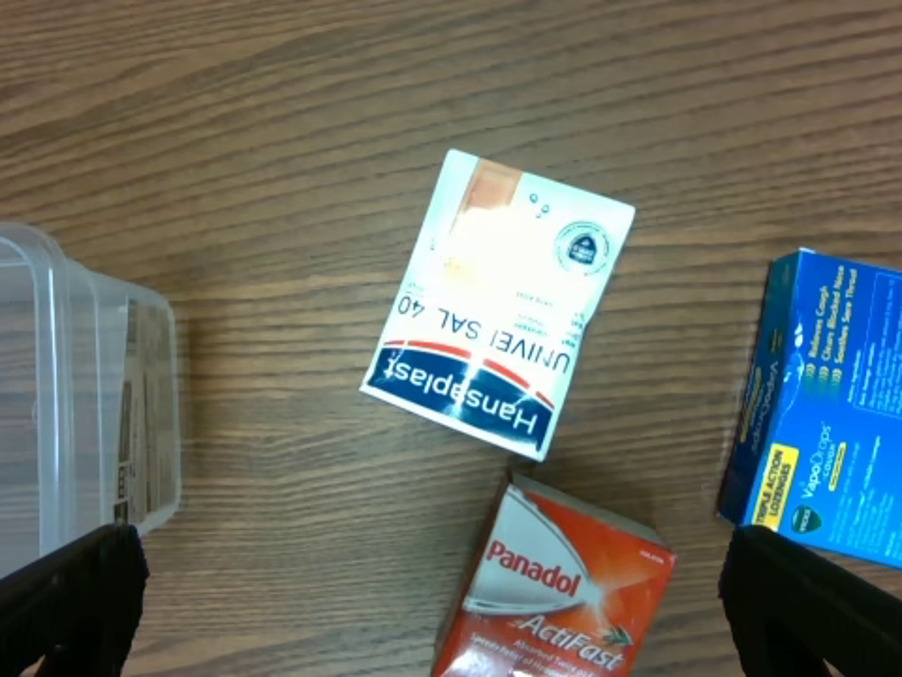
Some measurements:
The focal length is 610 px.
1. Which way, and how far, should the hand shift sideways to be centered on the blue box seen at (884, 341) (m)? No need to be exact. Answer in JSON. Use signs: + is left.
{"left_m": -0.18}
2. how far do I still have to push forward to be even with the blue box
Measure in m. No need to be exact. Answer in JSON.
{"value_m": 0.14}
